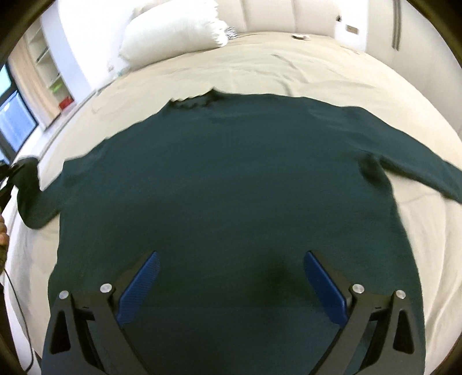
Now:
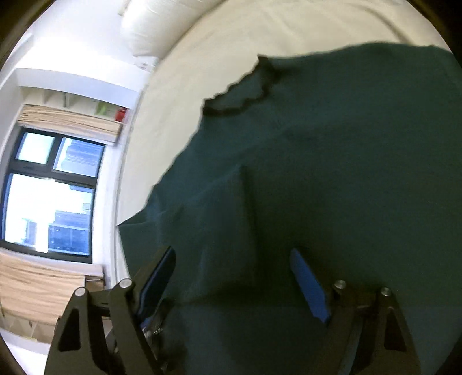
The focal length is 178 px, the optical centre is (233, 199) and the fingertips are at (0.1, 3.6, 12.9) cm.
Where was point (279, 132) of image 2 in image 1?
[205, 116]
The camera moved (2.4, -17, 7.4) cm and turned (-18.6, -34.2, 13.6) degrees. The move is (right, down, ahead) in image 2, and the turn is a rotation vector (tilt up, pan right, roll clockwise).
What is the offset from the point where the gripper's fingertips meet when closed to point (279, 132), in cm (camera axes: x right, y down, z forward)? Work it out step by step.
Same point in image 1: (205, 116)
Lens distortion: too large to triangulate
Estimated depth ≈ 13.4 cm
Right of the camera ≈ 3.7 cm
Down from the camera ≈ -5.4 cm
From the fingertips = (right, down, depth) - fingertips = (3.7, -5.4, 13.4) - (0.1, 3.6, 12.9) = (3.6, -9.0, 0.5) cm
If I closed now, would that point be between the fingertips? no
